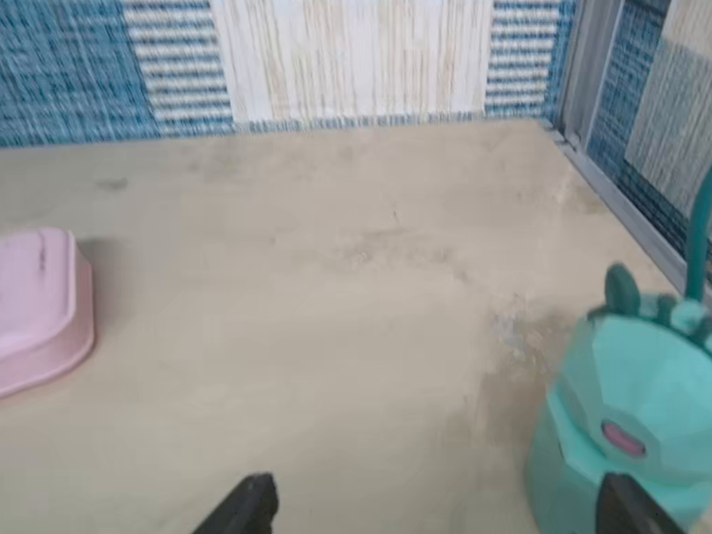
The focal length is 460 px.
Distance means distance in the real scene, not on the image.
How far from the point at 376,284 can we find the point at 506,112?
29.6 centimetres

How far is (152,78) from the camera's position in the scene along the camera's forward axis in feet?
1.489

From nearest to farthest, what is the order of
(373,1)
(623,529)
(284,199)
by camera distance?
(623,529) < (284,199) < (373,1)

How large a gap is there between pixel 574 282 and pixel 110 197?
1.108ft

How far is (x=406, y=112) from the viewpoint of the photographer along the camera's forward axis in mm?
484

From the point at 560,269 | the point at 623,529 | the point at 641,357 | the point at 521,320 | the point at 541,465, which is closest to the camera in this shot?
the point at 623,529

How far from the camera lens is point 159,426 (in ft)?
0.780

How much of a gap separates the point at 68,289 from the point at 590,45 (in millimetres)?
465

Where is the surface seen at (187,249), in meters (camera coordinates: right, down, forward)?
(-0.106, -0.012, 0.331)

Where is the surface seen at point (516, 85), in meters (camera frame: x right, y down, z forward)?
(0.175, -0.183, 0.471)

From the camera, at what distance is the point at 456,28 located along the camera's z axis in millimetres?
437

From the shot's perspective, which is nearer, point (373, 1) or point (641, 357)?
point (641, 357)

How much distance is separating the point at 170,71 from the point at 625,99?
0.423 m

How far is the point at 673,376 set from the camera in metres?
0.120

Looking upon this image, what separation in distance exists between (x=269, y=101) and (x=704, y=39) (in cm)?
38.1

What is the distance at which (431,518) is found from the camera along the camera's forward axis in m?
0.193

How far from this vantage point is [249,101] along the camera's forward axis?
46.9 cm

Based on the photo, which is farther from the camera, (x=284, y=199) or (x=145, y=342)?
(x=284, y=199)

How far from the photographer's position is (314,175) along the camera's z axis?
1.293 ft

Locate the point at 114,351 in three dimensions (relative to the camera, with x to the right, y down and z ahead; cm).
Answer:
(-12.2, 4.0, 27.2)

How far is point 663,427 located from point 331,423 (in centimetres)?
14.7

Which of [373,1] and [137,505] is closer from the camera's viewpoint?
[137,505]

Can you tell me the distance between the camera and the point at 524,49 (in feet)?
1.478
